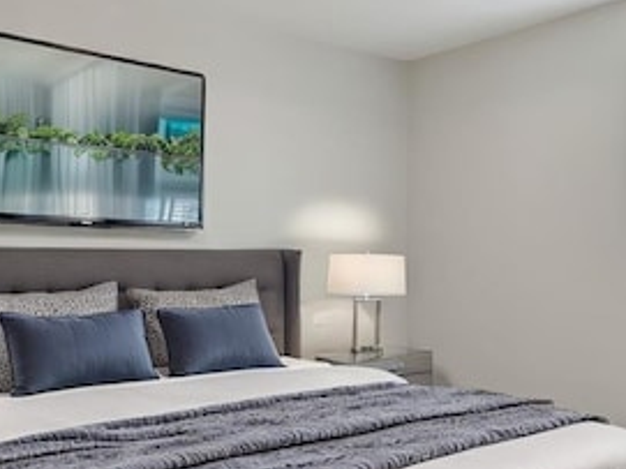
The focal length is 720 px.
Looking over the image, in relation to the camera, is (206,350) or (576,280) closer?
(206,350)

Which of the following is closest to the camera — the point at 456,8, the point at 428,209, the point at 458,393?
the point at 458,393

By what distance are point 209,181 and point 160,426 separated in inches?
83.4

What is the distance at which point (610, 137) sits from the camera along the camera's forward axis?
3.91m

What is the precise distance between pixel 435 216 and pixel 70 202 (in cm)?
243

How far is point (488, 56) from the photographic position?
4578 millimetres

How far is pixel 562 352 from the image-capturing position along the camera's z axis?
410cm

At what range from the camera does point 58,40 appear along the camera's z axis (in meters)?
3.65

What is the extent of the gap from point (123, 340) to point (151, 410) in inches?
24.0

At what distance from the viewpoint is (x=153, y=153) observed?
3905 millimetres

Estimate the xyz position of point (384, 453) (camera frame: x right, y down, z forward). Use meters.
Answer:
(0.20, 0.61, 1.97)

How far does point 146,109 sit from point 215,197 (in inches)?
24.9

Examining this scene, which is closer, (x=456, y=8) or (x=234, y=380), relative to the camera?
(x=234, y=380)

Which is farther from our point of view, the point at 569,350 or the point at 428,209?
the point at 428,209

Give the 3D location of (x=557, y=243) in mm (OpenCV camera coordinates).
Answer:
(1431, 56, 4145)

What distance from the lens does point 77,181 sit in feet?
12.0

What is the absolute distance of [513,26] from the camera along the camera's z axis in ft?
14.2

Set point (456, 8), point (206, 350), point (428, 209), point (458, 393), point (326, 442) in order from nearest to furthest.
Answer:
point (326, 442) < point (458, 393) < point (206, 350) < point (456, 8) < point (428, 209)

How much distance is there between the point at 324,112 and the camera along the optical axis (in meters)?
4.70

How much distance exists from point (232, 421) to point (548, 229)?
2.59 meters

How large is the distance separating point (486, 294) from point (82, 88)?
2.68 m

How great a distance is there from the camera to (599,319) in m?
3.92

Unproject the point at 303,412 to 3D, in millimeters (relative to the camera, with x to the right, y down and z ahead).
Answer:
(-29, 613, 2451)
